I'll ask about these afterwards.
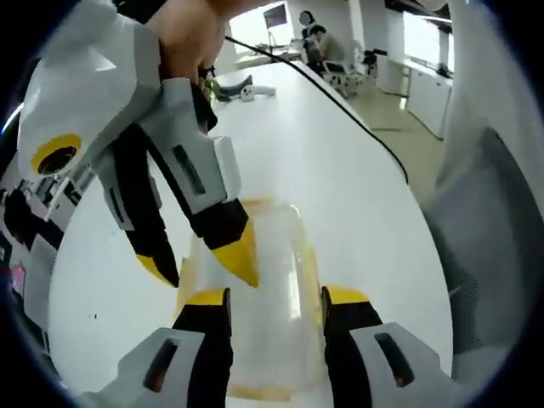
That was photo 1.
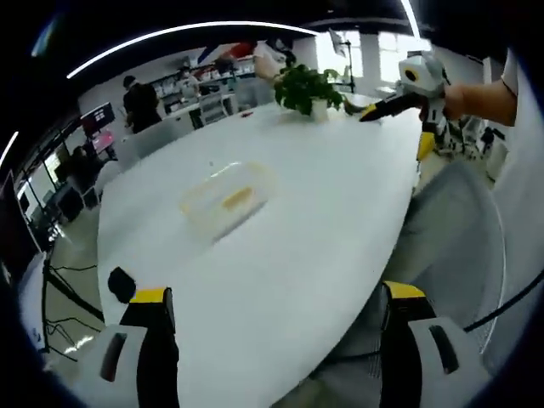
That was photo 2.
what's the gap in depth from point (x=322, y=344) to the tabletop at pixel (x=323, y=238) approx. 13.3 centimetres
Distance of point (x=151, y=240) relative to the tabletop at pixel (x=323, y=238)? approx. 38.6 centimetres
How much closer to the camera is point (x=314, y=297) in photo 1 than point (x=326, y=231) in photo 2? 14.6 centimetres
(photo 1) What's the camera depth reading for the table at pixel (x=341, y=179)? approx. 27.6 centimetres
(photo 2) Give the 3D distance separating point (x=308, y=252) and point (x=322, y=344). approx. 15.5 centimetres
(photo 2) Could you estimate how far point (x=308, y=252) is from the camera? approx. 29.5 centimetres
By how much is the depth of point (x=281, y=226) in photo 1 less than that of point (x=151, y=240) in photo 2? 11.2 centimetres
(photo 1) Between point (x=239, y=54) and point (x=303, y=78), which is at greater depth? point (x=239, y=54)
